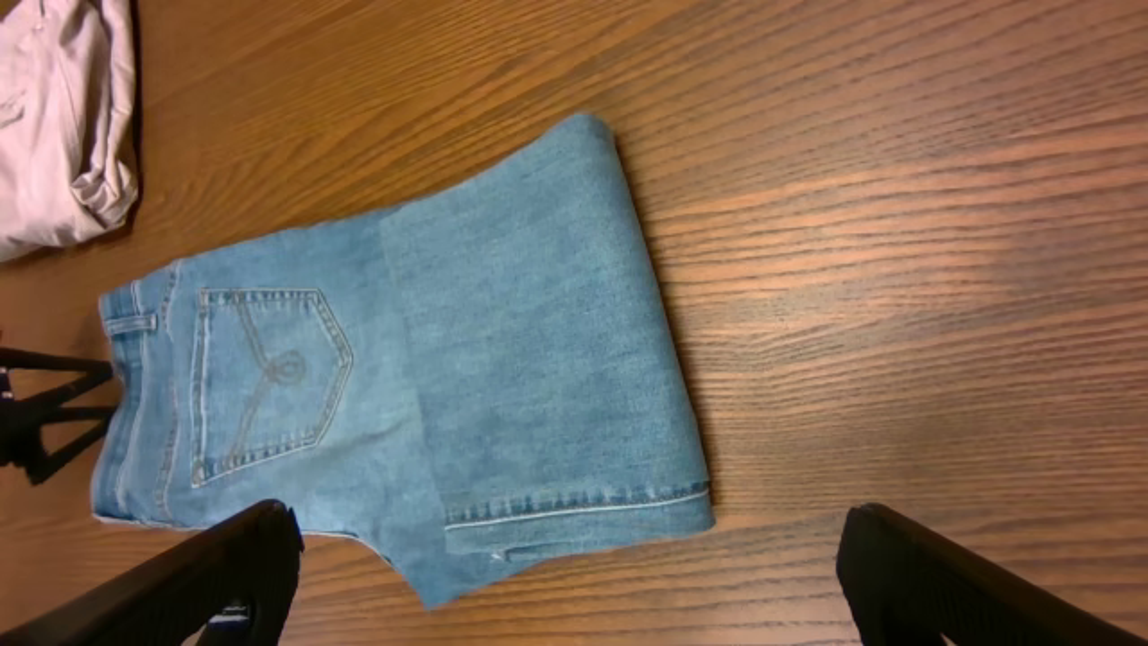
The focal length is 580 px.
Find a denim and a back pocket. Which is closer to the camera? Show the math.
Denim: pixel (397, 366), depth ≈ 37.7 cm
Back pocket: pixel (273, 349), depth ≈ 42.4 cm
Comparison: 37.7 < 42.4
Answer: denim
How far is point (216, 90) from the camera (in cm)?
49.5
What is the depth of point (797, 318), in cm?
28.9
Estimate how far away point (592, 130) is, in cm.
30.9
